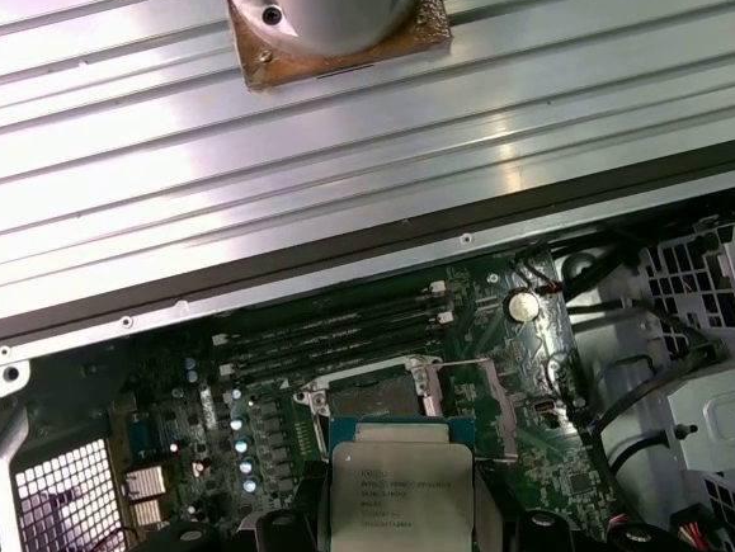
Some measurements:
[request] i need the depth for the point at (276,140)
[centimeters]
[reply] around 37.9 cm
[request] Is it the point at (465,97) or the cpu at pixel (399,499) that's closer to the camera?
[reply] the cpu at pixel (399,499)
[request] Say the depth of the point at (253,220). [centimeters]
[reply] around 37.0 cm
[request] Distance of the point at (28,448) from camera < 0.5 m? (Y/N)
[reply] Y
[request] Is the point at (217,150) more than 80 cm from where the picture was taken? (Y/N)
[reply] N
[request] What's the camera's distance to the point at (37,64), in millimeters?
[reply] around 383 mm
